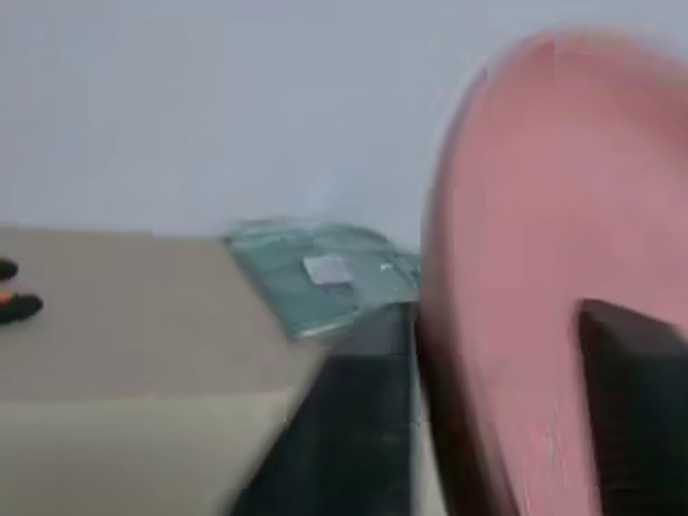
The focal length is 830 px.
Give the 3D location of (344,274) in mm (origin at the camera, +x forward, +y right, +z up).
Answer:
(638, 1, -13)

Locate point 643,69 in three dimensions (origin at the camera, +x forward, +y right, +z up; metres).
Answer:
(0.187, 0.070, 0.044)

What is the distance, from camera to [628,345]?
3.16 inches

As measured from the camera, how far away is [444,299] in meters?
0.09

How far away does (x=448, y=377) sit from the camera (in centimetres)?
8.9

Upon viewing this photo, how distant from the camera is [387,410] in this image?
0.243ft

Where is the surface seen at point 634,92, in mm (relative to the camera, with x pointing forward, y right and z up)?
(187, 68, 39)

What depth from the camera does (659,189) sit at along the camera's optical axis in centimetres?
19.2

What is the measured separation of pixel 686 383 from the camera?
7.4cm

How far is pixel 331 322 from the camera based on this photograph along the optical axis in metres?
0.59

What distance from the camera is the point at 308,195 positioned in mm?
709

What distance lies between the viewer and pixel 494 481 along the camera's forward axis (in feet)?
0.28

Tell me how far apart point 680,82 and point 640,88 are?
15mm
